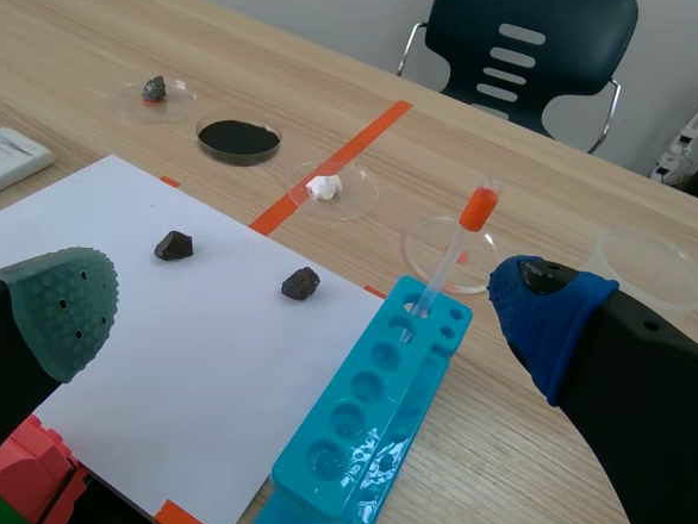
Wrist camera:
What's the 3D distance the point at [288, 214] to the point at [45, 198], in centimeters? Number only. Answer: 20.7
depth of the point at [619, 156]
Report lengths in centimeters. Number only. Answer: 181.6
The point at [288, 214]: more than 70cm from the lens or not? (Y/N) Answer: N
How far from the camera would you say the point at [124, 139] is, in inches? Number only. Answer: 18.4
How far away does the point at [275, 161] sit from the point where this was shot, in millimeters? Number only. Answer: 486
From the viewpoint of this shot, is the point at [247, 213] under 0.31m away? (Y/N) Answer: N
